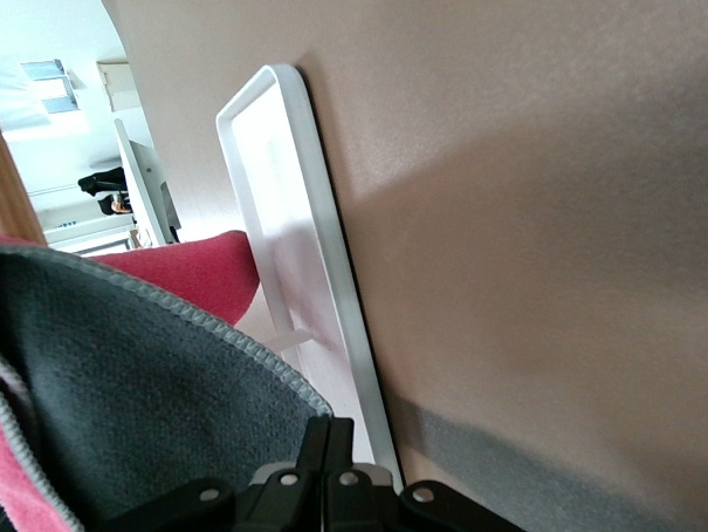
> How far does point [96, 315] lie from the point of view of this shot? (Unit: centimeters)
14.4 cm, roughly.
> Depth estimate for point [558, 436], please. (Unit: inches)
Roughly 3.9 in.
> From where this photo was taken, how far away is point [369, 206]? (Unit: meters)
It's roughly 0.143 m from the lens.
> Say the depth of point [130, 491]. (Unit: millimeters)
Depth: 155 mm.
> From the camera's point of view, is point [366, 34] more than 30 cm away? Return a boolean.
false
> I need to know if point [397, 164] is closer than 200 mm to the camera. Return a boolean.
true
